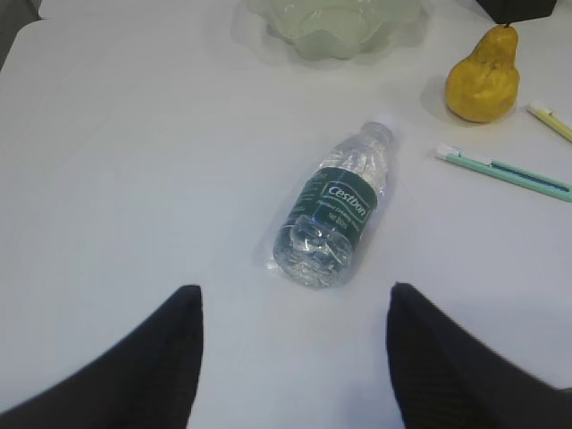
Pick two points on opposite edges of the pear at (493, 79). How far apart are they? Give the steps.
True size ≈ 6.1 cm
Edges: (469, 56), (515, 100)
Apparent size = √((515 − 469)² + (100 − 56)²) = 64 px
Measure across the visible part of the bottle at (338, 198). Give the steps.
True size ≈ 5.7 cm
Edges: (307, 184), (371, 214)
Apparent size = √((371 − 307)² + (214 − 184)²) = 71 px
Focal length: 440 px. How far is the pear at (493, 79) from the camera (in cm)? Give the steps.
Depth = focal length × true size / apparent size = 440 × 6.1 / 64 = 41.9 cm
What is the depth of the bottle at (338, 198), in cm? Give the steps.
Depth = focal length × true size / apparent size = 440 × 5.7 / 71 = 35.3 cm
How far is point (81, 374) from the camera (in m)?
0.077
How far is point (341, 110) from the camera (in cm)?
48.7
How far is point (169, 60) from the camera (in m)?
0.563
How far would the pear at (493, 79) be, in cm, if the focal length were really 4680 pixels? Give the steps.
Depth = focal length × true size / apparent size = 4680 × 6.1 / 64 = 446.1 cm
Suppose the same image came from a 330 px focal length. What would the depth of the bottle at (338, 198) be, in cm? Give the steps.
Depth = focal length × true size / apparent size = 330 × 5.7 / 71 = 26.5 cm
